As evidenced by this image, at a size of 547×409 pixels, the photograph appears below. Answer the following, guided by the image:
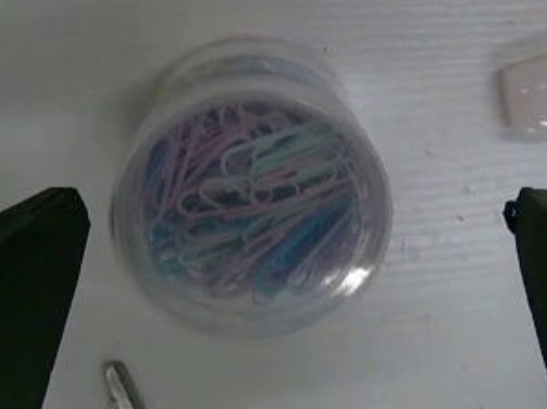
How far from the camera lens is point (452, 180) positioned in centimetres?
20.3

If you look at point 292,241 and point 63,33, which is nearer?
point 292,241

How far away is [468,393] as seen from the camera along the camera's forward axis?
0.234 meters

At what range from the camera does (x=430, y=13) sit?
0.184 metres

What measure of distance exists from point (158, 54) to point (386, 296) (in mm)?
97

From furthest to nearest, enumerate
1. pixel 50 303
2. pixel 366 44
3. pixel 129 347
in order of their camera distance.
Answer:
pixel 129 347 → pixel 366 44 → pixel 50 303

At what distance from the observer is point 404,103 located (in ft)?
0.635

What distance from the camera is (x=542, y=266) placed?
0.132 m

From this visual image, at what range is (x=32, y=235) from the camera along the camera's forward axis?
0.128 metres

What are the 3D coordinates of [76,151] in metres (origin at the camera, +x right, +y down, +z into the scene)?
(-0.052, -0.014, 0.194)

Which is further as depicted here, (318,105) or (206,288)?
(206,288)

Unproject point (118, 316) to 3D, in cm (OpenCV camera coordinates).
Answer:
(-4.4, 3.2, 21.5)

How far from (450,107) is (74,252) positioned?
0.106 metres

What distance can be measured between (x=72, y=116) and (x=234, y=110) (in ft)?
0.219

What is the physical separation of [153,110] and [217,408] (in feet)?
0.336

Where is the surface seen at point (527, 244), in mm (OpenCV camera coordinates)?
(51, 8, 142)

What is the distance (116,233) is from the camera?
0.498ft

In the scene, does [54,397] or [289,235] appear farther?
[54,397]

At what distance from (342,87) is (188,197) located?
61mm

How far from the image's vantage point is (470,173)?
0.203 meters

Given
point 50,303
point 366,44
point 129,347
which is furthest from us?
point 129,347

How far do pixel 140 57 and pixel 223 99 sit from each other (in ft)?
0.178

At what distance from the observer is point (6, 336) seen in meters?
0.121
